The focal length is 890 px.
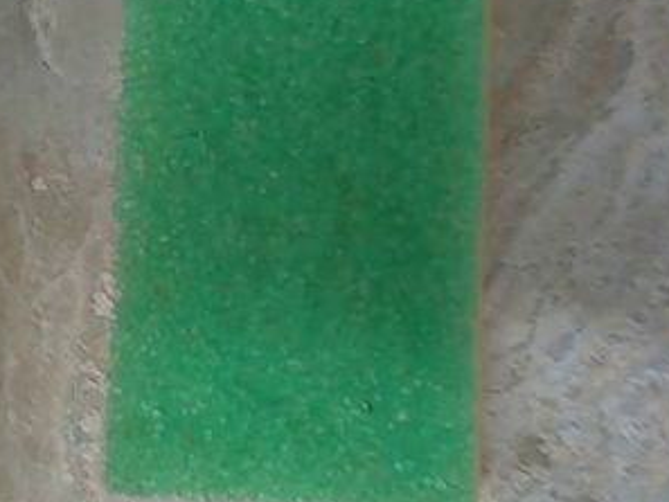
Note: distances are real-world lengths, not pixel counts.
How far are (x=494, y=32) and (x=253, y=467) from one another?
95mm

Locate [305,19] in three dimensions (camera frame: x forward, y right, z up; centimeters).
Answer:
(15.6, -0.5, 4.2)

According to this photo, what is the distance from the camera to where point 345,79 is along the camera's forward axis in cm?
15.5

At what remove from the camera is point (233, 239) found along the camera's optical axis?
160 millimetres

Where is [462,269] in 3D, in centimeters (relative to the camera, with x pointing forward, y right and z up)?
(15.7, 2.2, -0.3)

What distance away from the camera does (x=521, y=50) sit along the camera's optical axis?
6.79 inches

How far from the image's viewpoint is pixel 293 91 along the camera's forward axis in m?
0.157

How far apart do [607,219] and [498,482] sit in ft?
0.178

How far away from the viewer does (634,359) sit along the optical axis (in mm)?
171

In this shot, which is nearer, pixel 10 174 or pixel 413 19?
pixel 413 19

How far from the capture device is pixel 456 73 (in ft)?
0.508

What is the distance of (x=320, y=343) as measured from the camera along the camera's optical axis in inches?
6.27

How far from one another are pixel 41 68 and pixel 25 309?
0.052 meters

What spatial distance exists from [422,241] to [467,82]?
1.15 inches

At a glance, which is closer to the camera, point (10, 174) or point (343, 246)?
point (343, 246)

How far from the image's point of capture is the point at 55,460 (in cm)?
18.5

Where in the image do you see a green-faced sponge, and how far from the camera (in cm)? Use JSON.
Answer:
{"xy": [300, 196], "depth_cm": 15.8}
